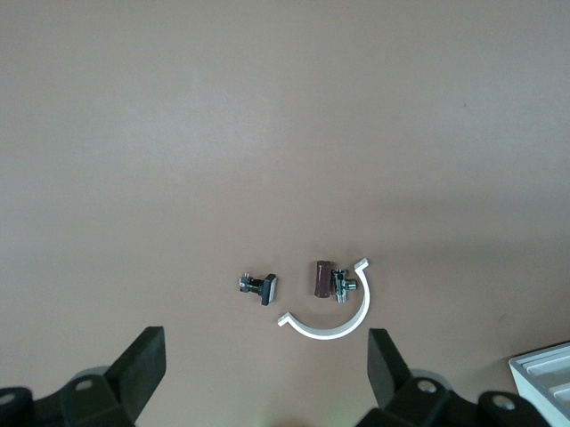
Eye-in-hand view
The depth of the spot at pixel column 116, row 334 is 683 mm.
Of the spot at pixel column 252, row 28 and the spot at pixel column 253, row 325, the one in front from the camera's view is the spot at pixel column 252, row 28.
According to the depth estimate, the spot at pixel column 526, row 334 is 625 mm from the camera.
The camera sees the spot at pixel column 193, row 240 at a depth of 638 mm.
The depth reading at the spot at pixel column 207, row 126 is 601 mm.
